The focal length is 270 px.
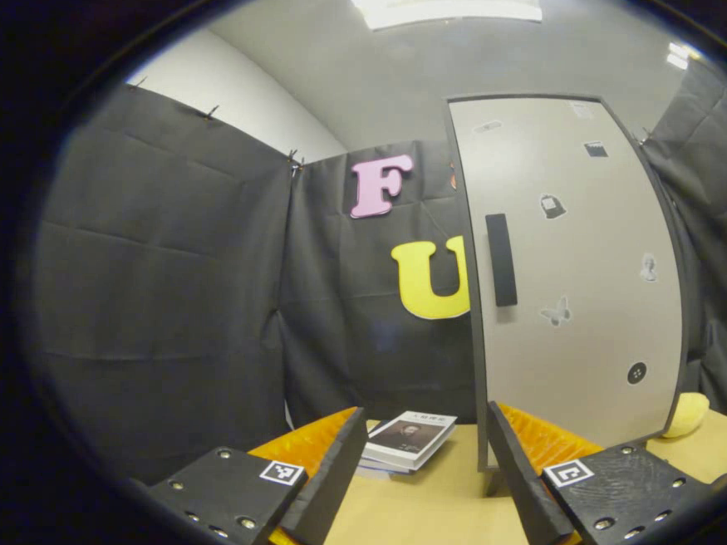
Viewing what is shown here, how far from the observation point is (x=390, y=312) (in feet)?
3.174

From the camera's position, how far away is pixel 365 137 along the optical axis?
8.460ft

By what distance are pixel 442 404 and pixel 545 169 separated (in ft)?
2.947

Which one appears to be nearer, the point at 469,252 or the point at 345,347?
the point at 469,252

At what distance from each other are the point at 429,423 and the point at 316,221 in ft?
3.296

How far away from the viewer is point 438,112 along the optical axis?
2098mm

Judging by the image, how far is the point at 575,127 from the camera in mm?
316

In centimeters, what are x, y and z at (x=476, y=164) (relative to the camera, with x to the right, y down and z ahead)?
(18.6, -21.8, 39.8)

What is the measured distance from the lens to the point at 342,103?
2.061 m

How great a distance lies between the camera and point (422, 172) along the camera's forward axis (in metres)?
1.087

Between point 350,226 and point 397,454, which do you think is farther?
point 350,226

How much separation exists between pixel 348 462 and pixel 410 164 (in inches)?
48.31

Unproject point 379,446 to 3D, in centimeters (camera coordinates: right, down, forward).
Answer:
(0.9, 45.7, 49.7)

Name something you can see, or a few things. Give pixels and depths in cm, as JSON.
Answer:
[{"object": "dark handle", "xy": [500, 258], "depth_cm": 31.9}]

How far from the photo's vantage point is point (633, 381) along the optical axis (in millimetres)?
212

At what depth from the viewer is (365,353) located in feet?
3.194

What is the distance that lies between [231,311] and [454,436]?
918 mm
